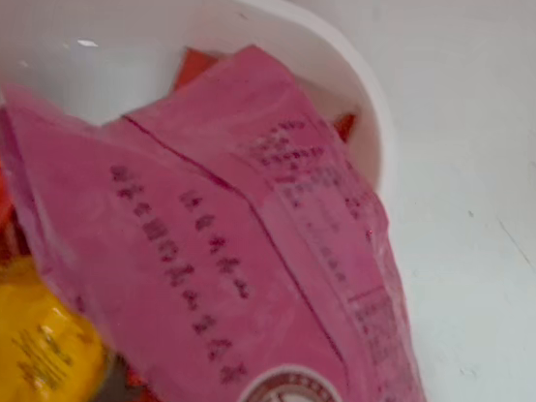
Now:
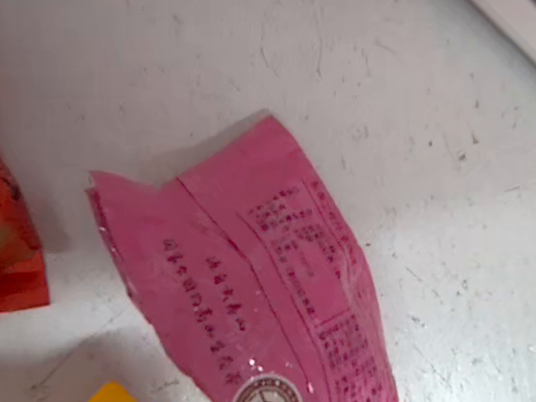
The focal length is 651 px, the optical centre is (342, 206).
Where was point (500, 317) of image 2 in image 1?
out of view
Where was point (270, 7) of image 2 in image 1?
out of view
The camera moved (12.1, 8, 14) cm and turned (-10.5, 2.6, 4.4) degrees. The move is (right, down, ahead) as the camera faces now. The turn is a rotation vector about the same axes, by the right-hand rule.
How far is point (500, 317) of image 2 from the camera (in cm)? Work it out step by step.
Same point in image 1: out of view, so can't triangulate
Depth ≈ 19.8 cm
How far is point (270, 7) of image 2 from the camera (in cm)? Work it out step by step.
Same point in image 1: out of view, so can't triangulate
Depth ≈ 17.3 cm
